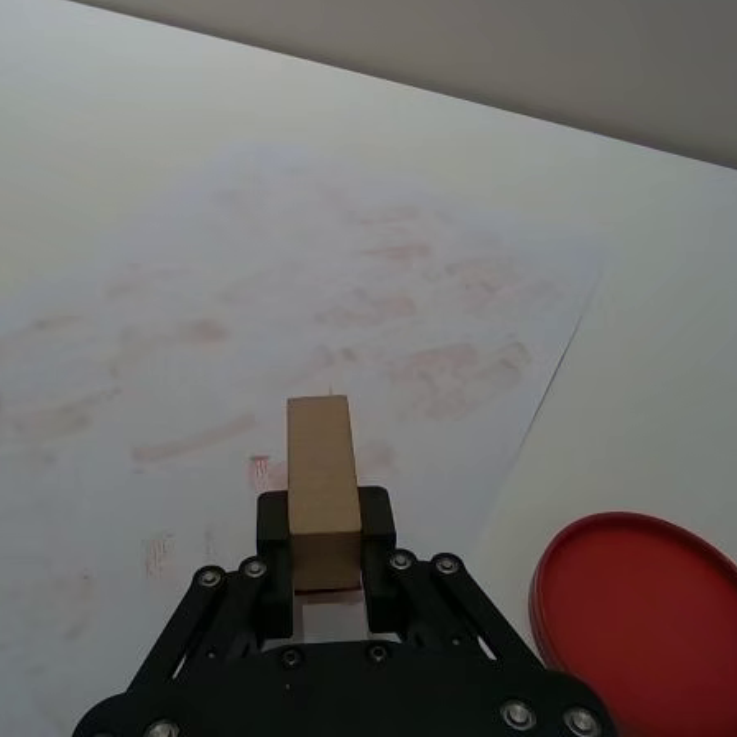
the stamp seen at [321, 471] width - 2 cm
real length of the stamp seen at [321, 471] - 5 cm
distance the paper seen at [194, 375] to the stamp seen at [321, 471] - 9 cm
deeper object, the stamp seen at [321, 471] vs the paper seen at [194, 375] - the paper
